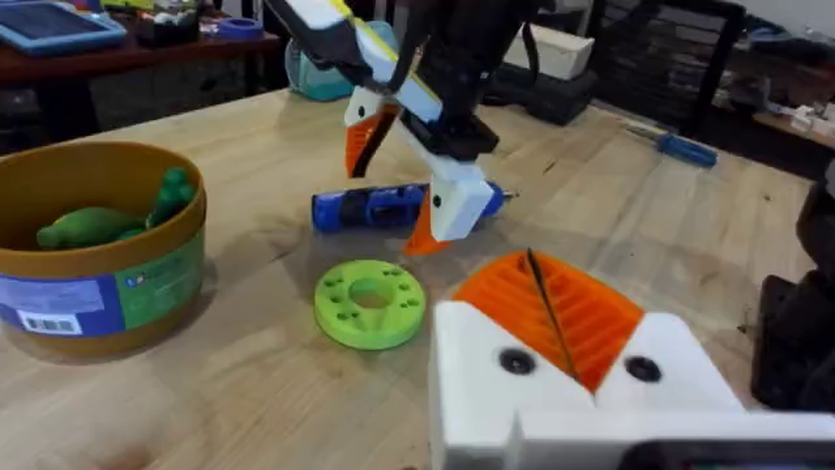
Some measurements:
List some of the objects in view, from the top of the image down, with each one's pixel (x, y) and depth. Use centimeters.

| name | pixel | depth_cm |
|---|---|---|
| blue tablet | [31, 28] | 95.1 |
| purple tape roll | [227, 28] | 121.4 |
| white box | [562, 55] | 79.0 |
| teal container | [305, 78] | 72.0 |
| white box | [801, 116] | 123.9 |
| white box | [823, 127] | 120.1 |
| blue handled screwdriver | [669, 144] | 76.8 |
| green toy | [175, 193] | 32.3 |
| blue electric screwdriver | [384, 206] | 46.0 |
| green toy | [86, 226] | 31.1 |
| brown plastic bucket | [118, 298] | 28.5 |
| green ring disc | [368, 304] | 38.6 |

